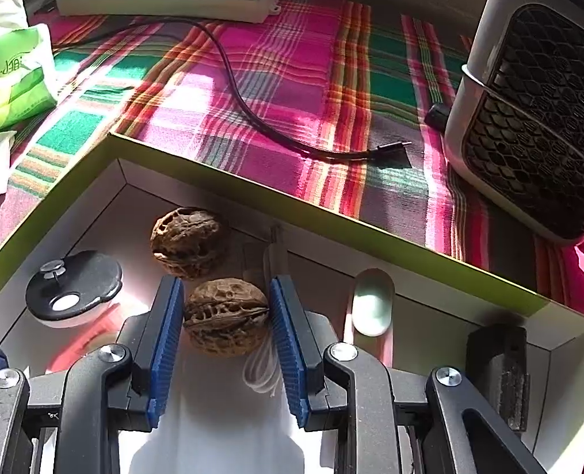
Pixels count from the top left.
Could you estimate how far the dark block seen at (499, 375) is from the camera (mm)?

About 111 millimeters from the camera.

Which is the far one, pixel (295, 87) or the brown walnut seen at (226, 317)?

Pixel (295, 87), I'd say.

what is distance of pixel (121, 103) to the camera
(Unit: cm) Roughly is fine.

Maybe 20 centimeters.

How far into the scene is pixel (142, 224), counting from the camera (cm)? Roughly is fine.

Maybe 15 centimeters.

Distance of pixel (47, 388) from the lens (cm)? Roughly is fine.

It's about 6 centimeters away.

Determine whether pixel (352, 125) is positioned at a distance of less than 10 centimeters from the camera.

No

